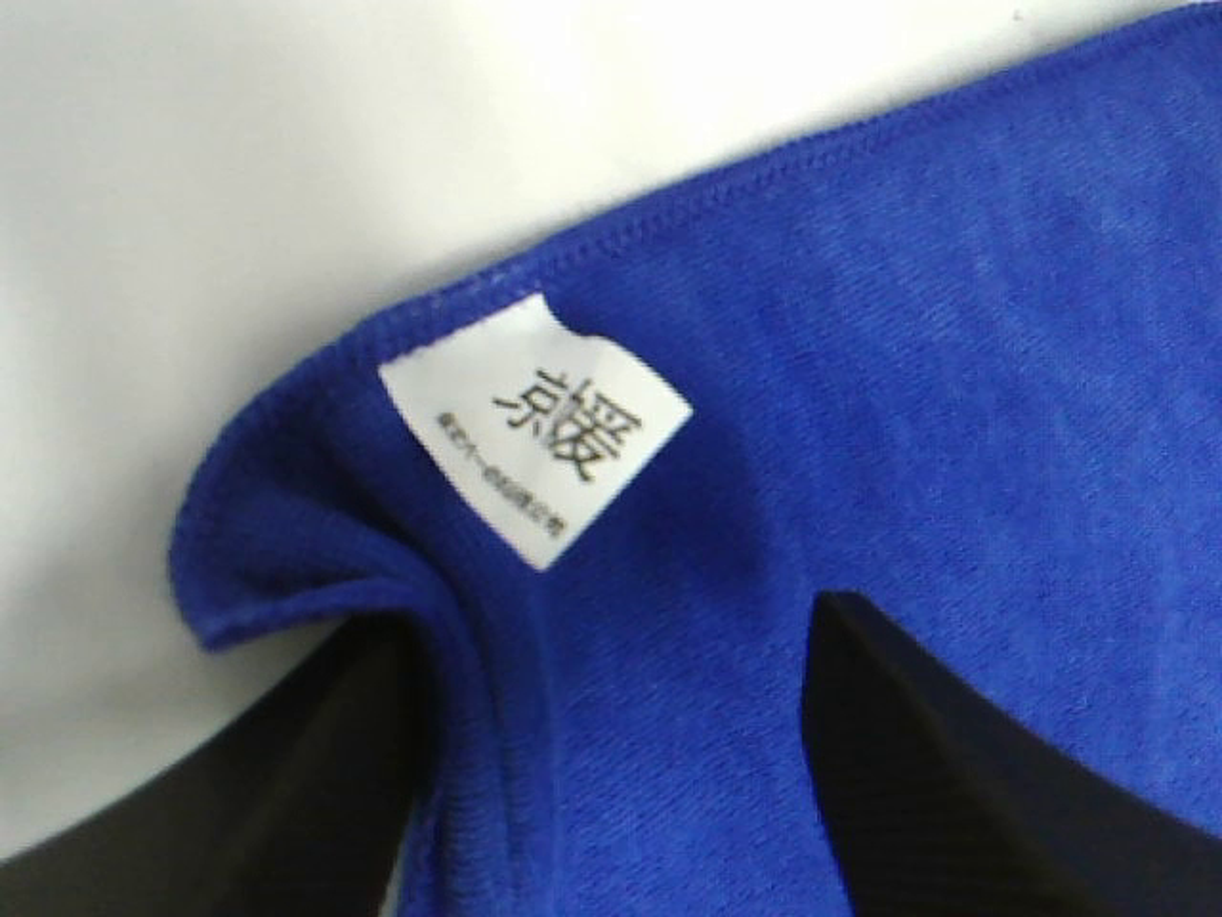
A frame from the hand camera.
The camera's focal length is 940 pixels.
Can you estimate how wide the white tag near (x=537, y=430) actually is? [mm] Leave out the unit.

29

